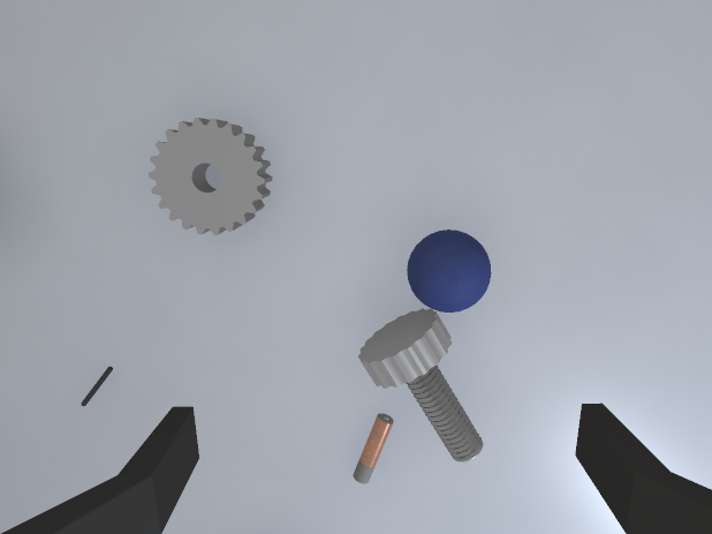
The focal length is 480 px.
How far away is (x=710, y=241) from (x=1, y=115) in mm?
389

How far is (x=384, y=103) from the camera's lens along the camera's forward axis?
25.2 centimetres

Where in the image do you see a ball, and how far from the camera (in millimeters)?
(448, 271), 229 millimeters

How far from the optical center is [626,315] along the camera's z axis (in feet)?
0.907

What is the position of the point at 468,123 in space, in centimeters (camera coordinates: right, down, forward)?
(5.9, -7.5, 25.4)

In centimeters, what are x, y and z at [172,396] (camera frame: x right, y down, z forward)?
(-11.2, 7.8, 29.5)

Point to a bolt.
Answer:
(413, 358)

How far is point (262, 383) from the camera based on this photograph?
0.956 feet

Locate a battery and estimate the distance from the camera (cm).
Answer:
[373,448], 28.8 cm

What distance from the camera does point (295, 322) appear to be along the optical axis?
28.2 cm

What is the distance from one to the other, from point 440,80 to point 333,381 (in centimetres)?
17.9

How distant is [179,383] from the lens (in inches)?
11.51

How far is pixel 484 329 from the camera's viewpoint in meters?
0.280

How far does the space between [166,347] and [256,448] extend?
0.273ft

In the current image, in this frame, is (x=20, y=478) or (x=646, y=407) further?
(x=20, y=478)

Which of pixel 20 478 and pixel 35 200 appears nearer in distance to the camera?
pixel 35 200

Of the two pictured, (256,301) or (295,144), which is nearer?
(295,144)

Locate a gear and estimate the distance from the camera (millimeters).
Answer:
(191, 181), 243 millimeters

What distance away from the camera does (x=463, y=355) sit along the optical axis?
0.284 metres

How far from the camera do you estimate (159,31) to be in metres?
0.246

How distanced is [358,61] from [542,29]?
0.093 m
